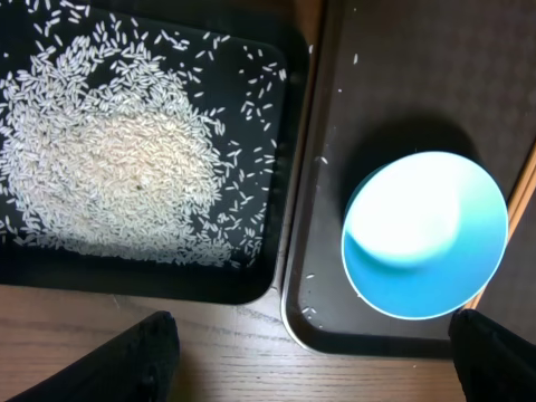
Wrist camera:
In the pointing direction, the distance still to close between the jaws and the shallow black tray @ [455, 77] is 21.5 cm.
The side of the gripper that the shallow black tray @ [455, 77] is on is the right.
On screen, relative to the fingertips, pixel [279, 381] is lower.
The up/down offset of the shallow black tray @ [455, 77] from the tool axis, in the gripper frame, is 3.6 cm up.
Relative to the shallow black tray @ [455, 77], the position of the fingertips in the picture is lower.
